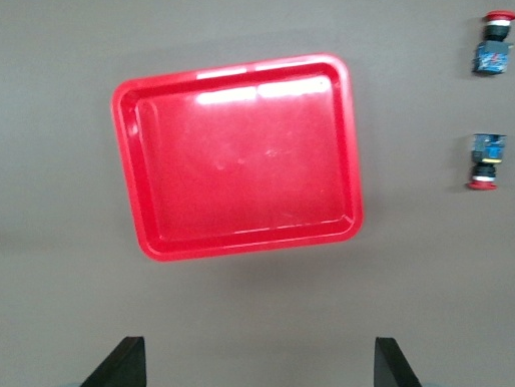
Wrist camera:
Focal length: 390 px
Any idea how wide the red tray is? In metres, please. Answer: 0.328
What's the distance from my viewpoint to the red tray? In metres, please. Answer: 0.566
